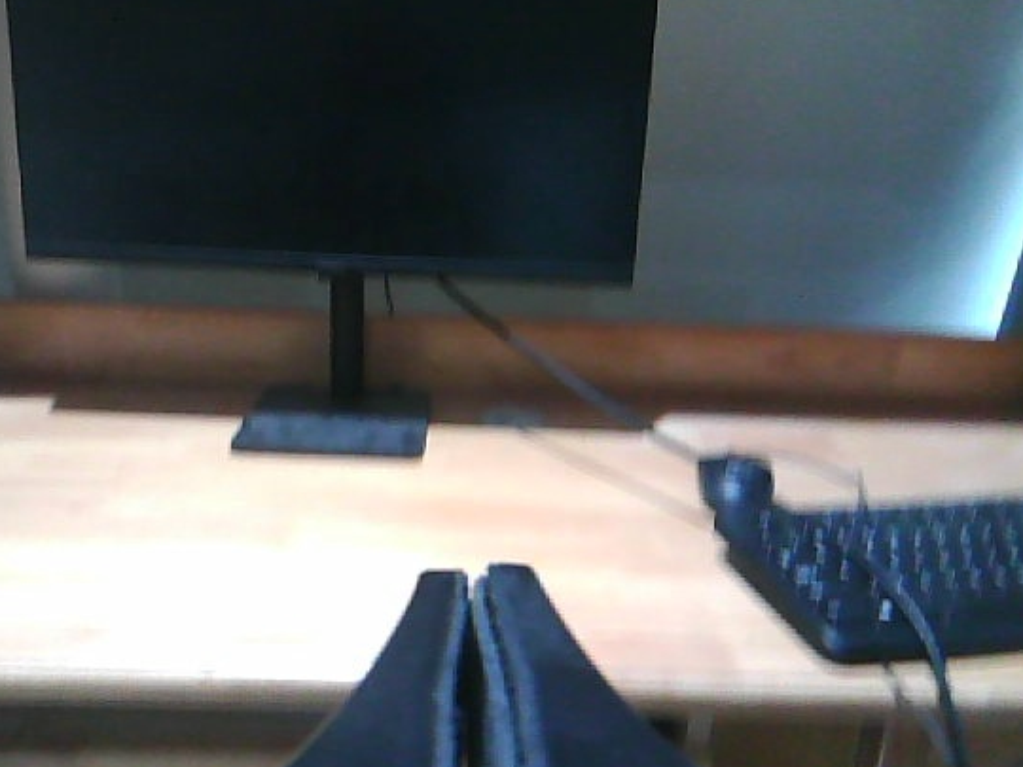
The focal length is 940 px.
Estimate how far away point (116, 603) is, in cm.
59.3
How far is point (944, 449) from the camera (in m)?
0.935
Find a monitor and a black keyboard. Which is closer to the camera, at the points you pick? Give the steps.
Monitor: at (336, 127), depth ≈ 79.6 cm
Black keyboard: at (989, 569), depth ≈ 66.2 cm
Compare the depths: 66.2 < 79.6
Closer to the camera: black keyboard
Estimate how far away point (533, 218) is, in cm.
82.3
